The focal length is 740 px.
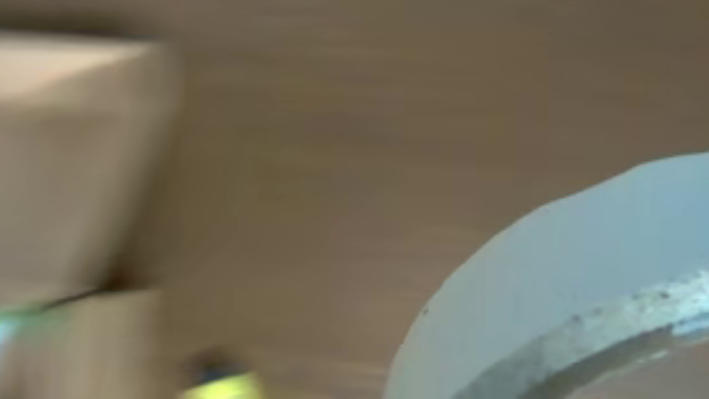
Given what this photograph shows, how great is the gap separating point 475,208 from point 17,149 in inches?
9.56

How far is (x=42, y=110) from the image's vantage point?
0.406m

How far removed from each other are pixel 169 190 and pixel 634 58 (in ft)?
0.912

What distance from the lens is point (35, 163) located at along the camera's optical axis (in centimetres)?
37.5

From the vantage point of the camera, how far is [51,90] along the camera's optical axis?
409 millimetres

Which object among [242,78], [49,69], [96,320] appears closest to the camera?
[96,320]

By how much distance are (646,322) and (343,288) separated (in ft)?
1.174

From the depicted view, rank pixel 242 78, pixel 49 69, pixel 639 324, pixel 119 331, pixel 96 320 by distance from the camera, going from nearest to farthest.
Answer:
pixel 639 324, pixel 96 320, pixel 119 331, pixel 49 69, pixel 242 78

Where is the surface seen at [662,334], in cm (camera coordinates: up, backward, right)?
(-1.1, -6.0, 2.6)

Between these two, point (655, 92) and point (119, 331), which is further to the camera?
point (655, 92)

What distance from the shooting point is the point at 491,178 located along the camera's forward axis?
16.42 inches

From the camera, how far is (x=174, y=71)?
1.411ft

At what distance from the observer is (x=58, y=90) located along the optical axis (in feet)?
1.341

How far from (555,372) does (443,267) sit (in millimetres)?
352

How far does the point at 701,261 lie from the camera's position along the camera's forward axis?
59mm

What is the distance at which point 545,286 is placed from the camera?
7.0cm

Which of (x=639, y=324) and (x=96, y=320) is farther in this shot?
(x=96, y=320)

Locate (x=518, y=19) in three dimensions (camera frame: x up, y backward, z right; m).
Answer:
(0.105, -0.425, 0.096)

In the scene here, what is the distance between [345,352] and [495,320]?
0.348 m

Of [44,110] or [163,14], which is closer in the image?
[44,110]

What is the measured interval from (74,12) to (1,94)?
63 millimetres

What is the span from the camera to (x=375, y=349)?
411 mm

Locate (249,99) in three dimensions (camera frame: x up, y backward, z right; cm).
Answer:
(5.7, -42.7, -5.9)
